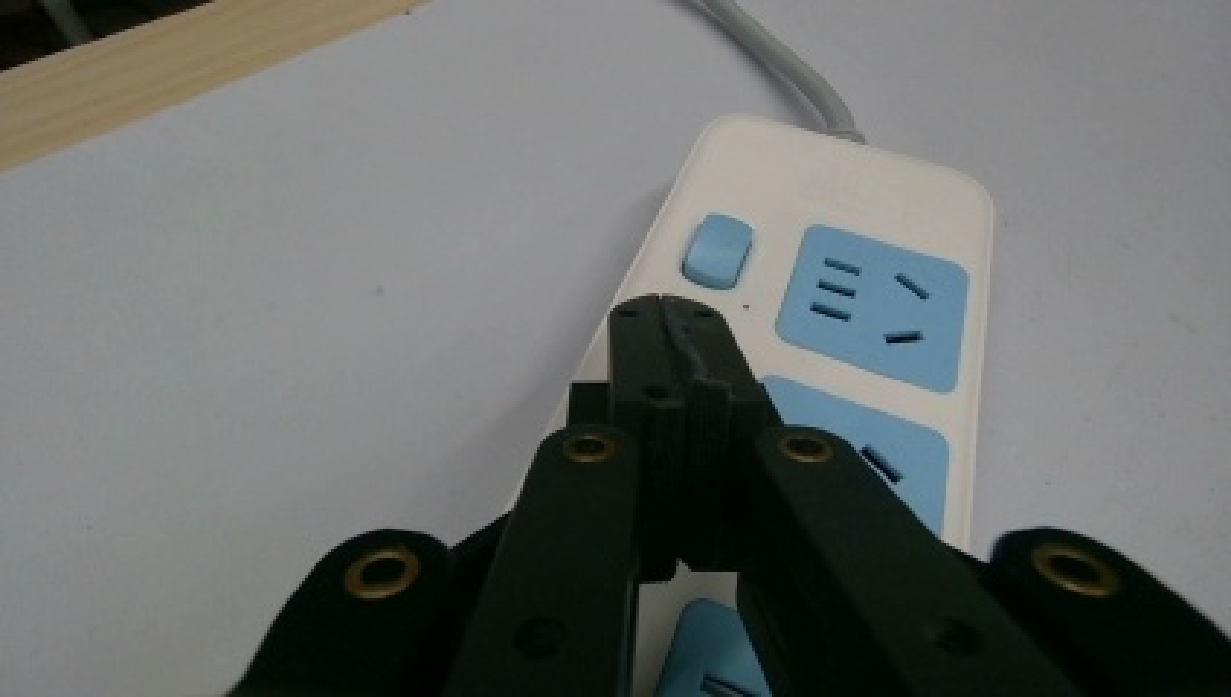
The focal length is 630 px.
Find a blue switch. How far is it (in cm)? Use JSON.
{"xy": [721, 245], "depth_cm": 13.4}
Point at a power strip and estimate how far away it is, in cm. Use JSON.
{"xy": [823, 236], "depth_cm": 13.8}
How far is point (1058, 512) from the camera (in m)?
0.135
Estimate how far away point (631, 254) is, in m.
0.174
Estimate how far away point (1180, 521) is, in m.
0.135
